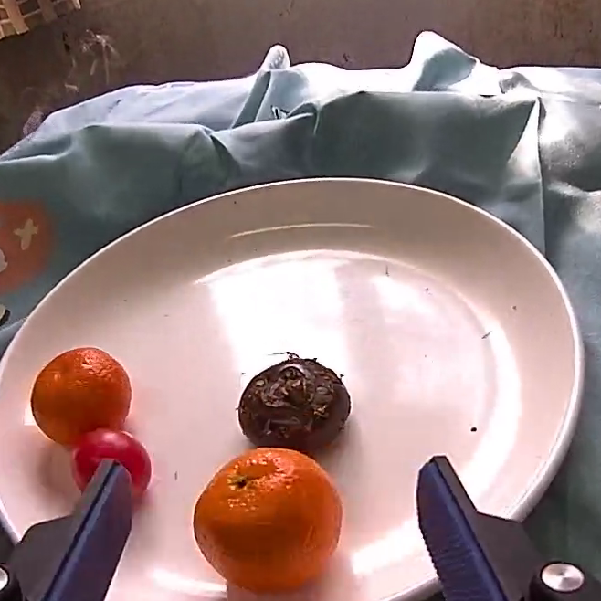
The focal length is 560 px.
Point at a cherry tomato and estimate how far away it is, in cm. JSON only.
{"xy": [100, 445], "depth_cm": 20.0}
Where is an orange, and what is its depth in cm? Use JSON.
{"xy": [268, 519], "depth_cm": 15.4}
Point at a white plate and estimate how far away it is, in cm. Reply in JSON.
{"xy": [446, 325], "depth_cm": 24.7}
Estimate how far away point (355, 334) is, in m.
0.257
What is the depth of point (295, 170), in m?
0.341
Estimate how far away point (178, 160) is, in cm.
35.7
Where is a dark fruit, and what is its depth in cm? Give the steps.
Position in the image: (298, 404)
Endpoints: (243, 392), (347, 417)
Size in pixels = sqrt((347 - 243)**2 + (417 - 392)**2) = 107 px
Actual size ~ 4.2 cm
Distance = focal length * actual size / size in pixels = 560 * 4.2 / 107 = 22.0 cm
